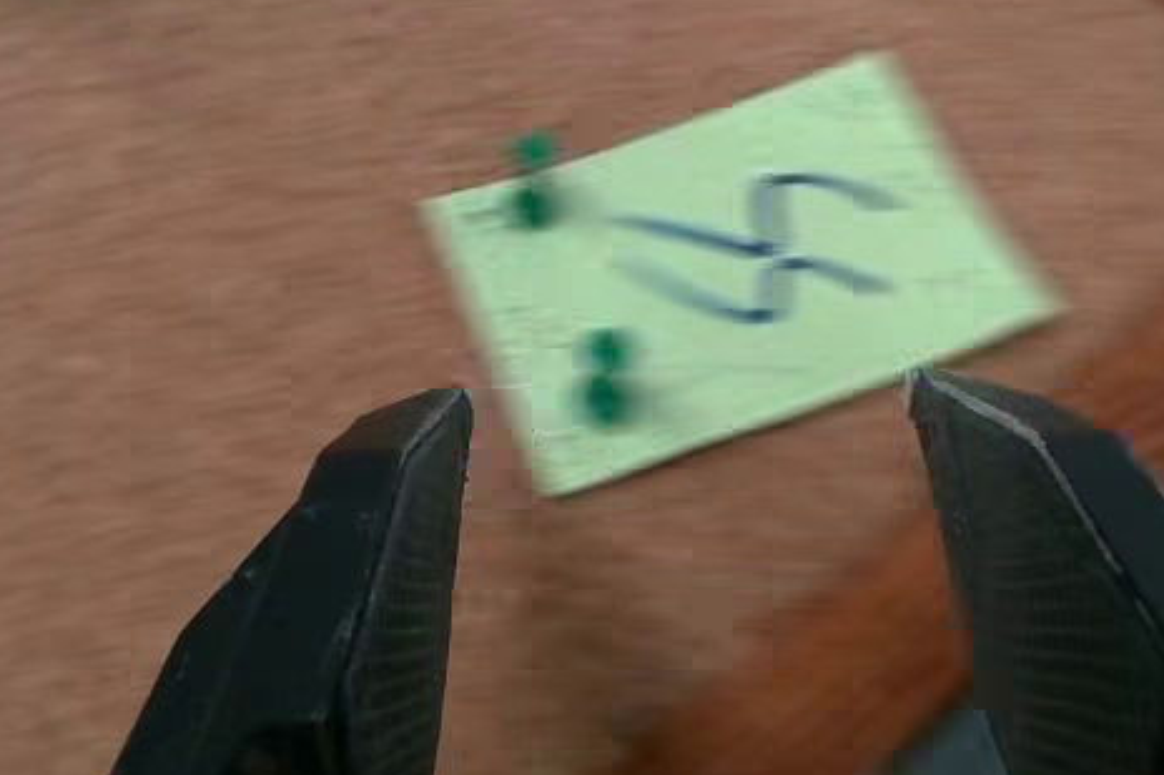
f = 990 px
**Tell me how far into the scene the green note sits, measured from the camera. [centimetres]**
14.9 centimetres.

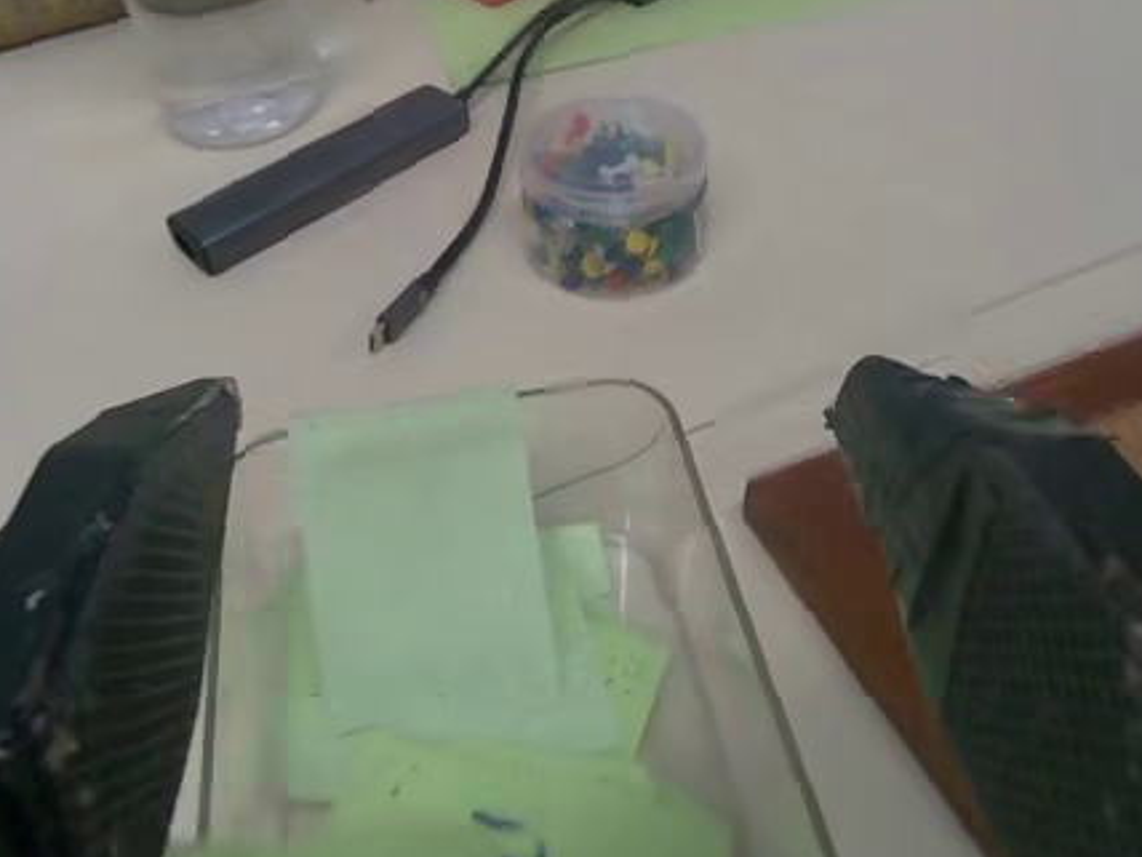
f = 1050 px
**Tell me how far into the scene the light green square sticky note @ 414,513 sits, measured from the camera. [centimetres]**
23.4 centimetres.

